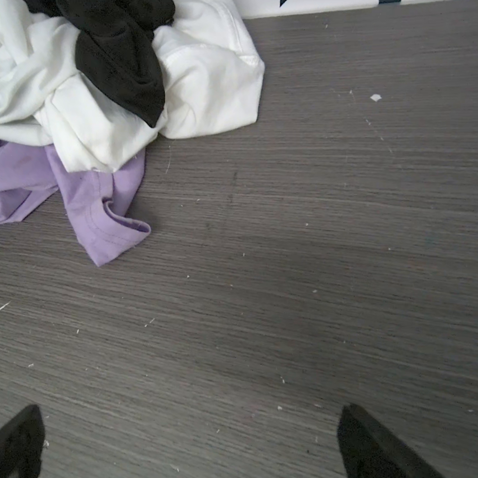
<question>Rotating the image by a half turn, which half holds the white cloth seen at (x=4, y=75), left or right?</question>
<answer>right</answer>
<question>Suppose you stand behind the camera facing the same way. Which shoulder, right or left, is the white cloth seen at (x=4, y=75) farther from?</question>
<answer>right</answer>
